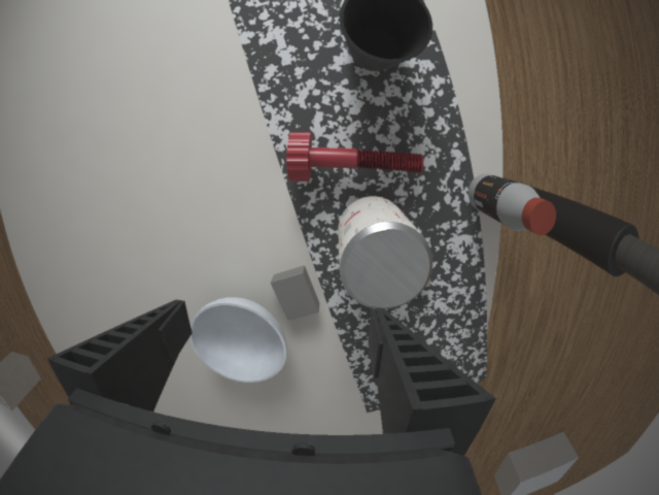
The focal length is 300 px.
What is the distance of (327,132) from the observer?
29.2cm

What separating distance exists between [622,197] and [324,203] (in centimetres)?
167.7

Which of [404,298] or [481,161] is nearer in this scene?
[404,298]

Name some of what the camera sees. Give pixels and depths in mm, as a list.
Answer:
- bowl [239,339]: 380 mm
- can [382,255]: 220 mm
- block [296,293]: 333 mm
- cup [385,31]: 248 mm
- bolt [342,158]: 269 mm
- bottle [512,204]: 226 mm

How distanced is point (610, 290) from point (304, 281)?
1.882m

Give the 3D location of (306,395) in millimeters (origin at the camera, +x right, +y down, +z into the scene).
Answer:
(-36, 227, 421)

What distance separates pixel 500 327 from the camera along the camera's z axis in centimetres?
125.3

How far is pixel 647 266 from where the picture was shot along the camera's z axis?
0.243 metres

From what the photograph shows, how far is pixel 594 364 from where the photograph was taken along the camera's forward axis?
1.393 meters

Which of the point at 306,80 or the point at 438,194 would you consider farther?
the point at 438,194

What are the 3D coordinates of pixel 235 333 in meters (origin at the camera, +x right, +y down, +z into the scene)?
(-0.126, 0.115, 0.377)

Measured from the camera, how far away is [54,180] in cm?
30.7

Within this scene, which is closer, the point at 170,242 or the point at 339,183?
the point at 339,183

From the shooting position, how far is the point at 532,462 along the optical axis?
60.33 inches

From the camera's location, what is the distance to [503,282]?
116.8cm

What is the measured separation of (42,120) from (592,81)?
1.799 meters

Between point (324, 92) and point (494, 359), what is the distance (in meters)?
1.550

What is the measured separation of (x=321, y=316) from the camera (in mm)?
368
